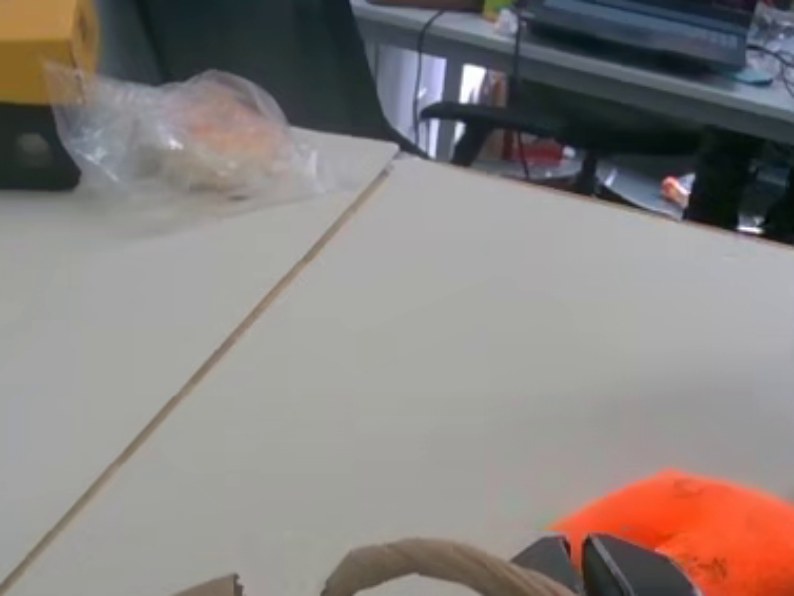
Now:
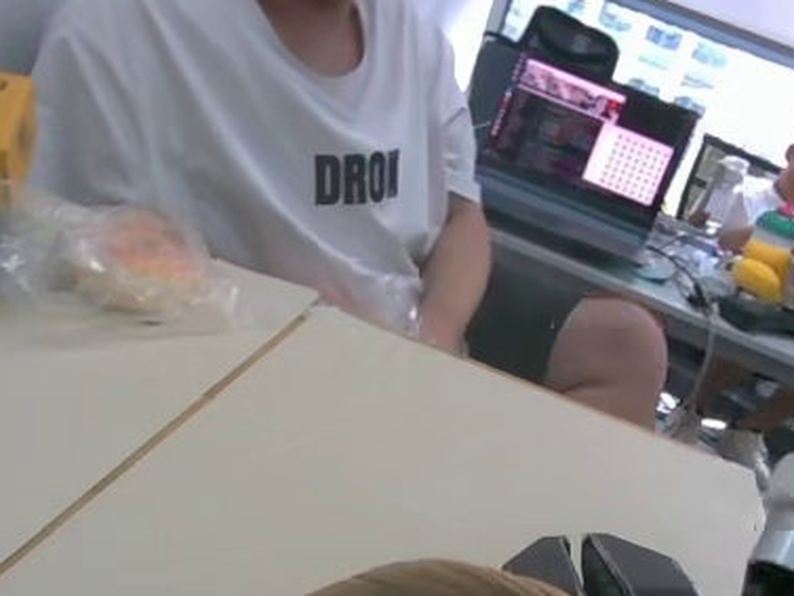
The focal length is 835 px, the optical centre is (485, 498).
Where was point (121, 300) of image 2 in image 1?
[205, 178]
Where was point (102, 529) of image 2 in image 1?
[219, 396]
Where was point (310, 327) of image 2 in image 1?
[393, 183]
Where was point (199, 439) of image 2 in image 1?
[299, 303]
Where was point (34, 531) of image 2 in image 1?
[158, 405]
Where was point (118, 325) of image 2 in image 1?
[207, 204]
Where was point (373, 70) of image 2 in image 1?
out of view
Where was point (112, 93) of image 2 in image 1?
out of view
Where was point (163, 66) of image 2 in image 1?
out of view
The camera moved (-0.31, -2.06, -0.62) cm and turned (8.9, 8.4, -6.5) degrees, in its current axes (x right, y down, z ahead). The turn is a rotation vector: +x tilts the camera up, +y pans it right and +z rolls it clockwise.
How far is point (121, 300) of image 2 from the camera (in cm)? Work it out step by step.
Same point in image 1: (205, 178)
Lens distortion: small
Without the rotation = (205, 178) rotated by (-8.9, -8.4, 6.5) degrees = (111, 269)
Parallax in y = 269 - 300 = -31 px
Pixels from centre = 269 - 498 = -229 px
Depth = (focal length * move down - pixels from centre * move ahead) / parallax = (835 * (-2.06) - (-229) * (-0.62)) / (-31) = (-1720.1 - 141.98) / (-31) = -1862.08 / (-31) = 60.1 cm
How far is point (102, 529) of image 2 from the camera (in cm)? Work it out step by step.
Same point in image 1: (219, 396)
Lens distortion: small
Without the rotation = (219, 396) rotated by (-8.9, -8.4, 6.5) degrees = (87, 486)
Parallax in y = 486 - 529 = -43 px
Pixels from centre = 486 - 498 = -12 px
Depth = (focal length * move down - pixels from centre * move ahead) / parallax = (835 * (-2.06) - (-12) * (-0.62)) / (-43) = (-1720.1 - 7.44) / (-43) = -1727.54 / (-43) = 40.2 cm
